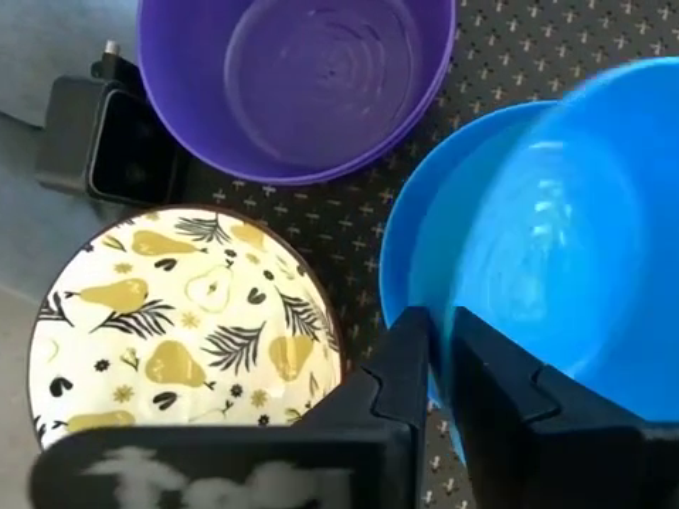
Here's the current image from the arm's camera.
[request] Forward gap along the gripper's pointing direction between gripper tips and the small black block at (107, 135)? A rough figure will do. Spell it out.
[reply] Eighty-three millimetres
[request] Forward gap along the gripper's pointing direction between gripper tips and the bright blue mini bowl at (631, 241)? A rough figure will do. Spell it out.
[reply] Forty-nine millimetres
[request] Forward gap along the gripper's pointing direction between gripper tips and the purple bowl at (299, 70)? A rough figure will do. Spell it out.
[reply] One hundred thirty millimetres
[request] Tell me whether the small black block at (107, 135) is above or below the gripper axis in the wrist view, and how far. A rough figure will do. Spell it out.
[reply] Up by thirty-seven millimetres
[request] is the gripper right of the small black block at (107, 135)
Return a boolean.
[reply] True
